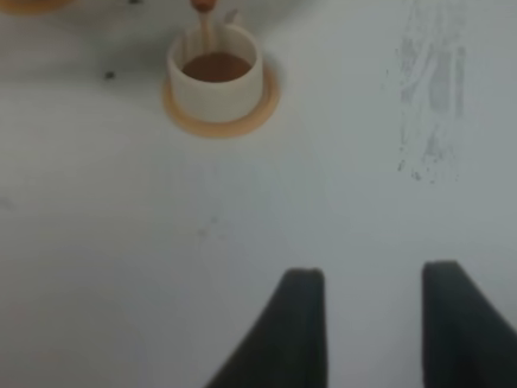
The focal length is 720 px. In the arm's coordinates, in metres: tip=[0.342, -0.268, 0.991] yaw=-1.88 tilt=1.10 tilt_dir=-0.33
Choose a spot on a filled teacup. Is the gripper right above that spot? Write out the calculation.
Filled teacup: at (212, 71)
Going straight down, the gripper lands: below the image
Offset right in the image: about -0.065 m
Offset up in the image: about 0.262 m
Image right, in the arm's axes = (cos(yaw), sin(yaw)) = (cos(-1.88), sin(-1.88)) = (-0.304, -0.953)
Image up, in the arm's axes = (-sin(yaw), cos(yaw)) = (0.953, -0.304)
Move = offset right * image right + offset up * image up = -0.065 * (-0.304, -0.953) + 0.262 * (0.953, -0.304) = (0.269, -0.018) m
New position = tip + move = (0.342, -0.268) + (0.269, -0.018) = (0.611, -0.286) m
Length of the move = sqrt(0.269^2 + (-0.018)^2) = 0.270 m
Lined up (within 0.02 m)? 0.270 >= 0.02, so no
